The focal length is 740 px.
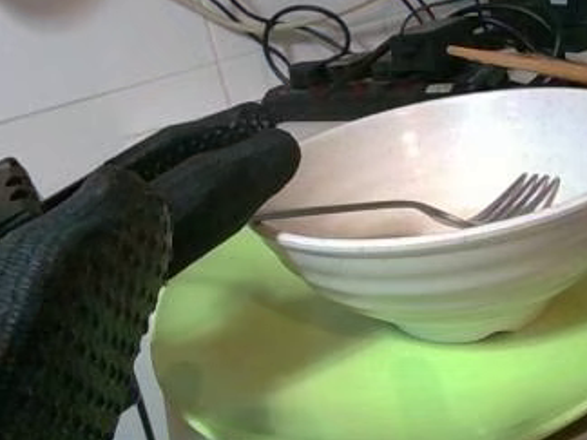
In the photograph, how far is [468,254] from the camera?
206 mm

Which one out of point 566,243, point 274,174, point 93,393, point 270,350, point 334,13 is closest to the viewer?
point 93,393

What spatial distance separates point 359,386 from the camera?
25.5 cm

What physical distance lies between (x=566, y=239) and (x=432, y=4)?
657 millimetres

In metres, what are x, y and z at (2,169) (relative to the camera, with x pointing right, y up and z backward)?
(-0.102, 0.019, -0.263)

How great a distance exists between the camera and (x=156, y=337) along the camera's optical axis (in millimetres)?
312

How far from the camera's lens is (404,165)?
0.334 meters

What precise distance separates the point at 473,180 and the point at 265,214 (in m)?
0.101

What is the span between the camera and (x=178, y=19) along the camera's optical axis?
30.06 inches

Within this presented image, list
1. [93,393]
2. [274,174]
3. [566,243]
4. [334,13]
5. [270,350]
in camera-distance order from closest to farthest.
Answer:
[93,393] → [566,243] → [274,174] → [270,350] → [334,13]

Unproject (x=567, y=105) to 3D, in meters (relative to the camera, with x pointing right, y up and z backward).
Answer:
(0.116, 0.048, -0.294)

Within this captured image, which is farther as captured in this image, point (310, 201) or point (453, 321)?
point (310, 201)

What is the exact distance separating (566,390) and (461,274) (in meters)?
0.048

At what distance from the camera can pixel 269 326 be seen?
12.13 inches

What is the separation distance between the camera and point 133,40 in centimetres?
76.1

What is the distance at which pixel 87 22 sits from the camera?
29.29 inches

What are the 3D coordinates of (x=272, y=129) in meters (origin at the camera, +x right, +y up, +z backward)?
(-0.007, 0.033, -0.258)

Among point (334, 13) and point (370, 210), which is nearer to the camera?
point (370, 210)

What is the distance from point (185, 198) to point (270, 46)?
59.5 cm

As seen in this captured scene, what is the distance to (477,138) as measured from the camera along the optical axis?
1.071 ft

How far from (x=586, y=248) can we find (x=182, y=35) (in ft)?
2.061

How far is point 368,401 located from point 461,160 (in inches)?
5.18

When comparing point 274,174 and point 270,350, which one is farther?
point 270,350
